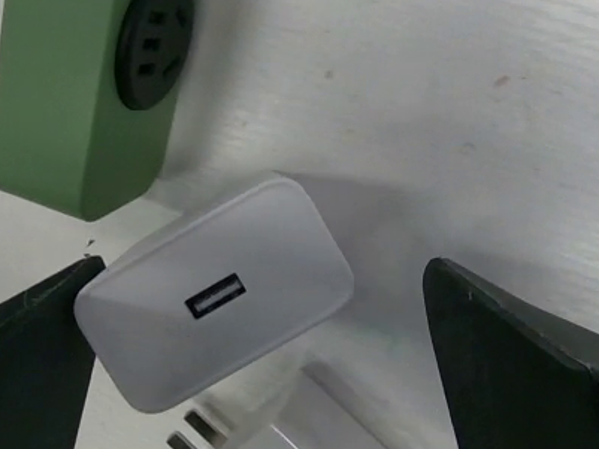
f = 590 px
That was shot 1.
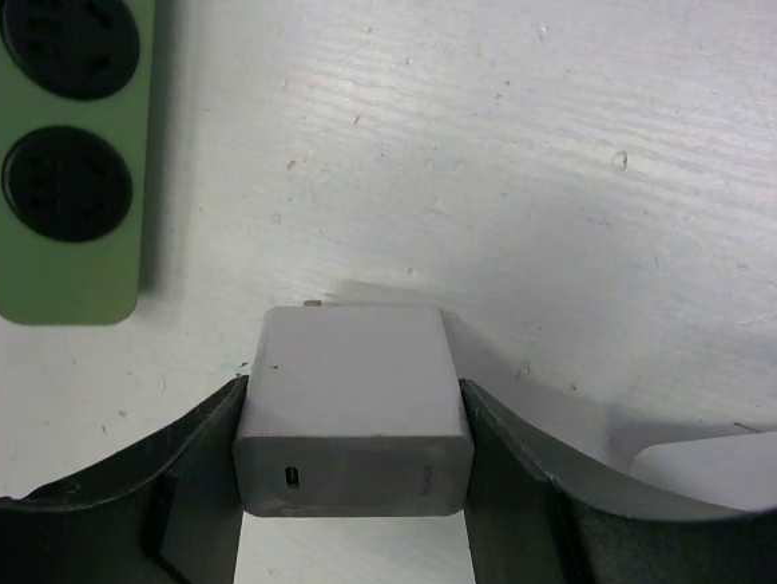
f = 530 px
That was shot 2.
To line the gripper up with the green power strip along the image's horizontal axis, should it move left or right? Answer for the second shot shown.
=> left
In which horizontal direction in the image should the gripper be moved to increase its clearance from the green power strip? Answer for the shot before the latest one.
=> right
